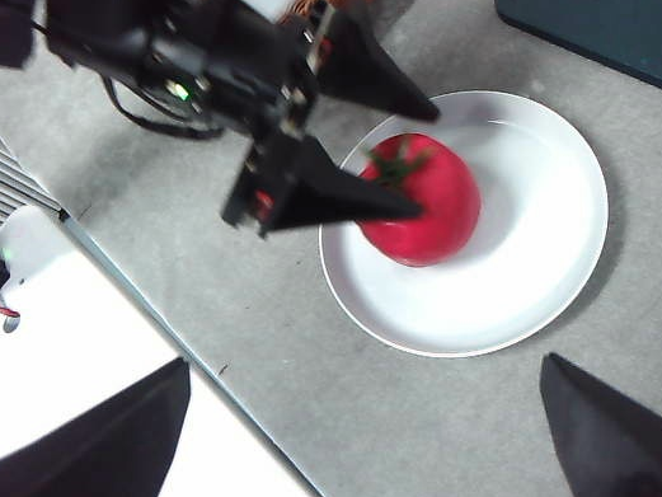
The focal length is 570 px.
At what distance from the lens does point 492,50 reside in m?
0.418

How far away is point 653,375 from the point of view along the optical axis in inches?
11.81

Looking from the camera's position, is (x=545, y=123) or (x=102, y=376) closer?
(x=545, y=123)

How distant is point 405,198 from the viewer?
315 millimetres

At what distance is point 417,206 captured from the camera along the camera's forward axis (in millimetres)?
314

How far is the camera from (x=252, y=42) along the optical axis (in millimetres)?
273

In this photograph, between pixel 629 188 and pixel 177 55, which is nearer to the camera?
pixel 177 55

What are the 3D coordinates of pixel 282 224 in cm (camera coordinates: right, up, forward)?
(-2.5, 1.2, 29.3)

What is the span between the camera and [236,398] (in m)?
0.402

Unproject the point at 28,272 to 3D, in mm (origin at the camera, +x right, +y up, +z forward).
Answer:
(-270, -21, 534)

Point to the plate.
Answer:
(535, 251)

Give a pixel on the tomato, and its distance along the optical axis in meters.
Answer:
(439,206), 0.322 meters

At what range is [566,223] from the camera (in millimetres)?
344

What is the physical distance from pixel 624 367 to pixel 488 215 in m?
0.121

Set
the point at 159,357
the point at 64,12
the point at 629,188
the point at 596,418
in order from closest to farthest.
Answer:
the point at 596,418, the point at 64,12, the point at 629,188, the point at 159,357

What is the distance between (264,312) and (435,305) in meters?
0.127

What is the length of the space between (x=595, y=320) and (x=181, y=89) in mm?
256

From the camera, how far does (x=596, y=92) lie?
372 millimetres

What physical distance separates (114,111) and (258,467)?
0.378 m
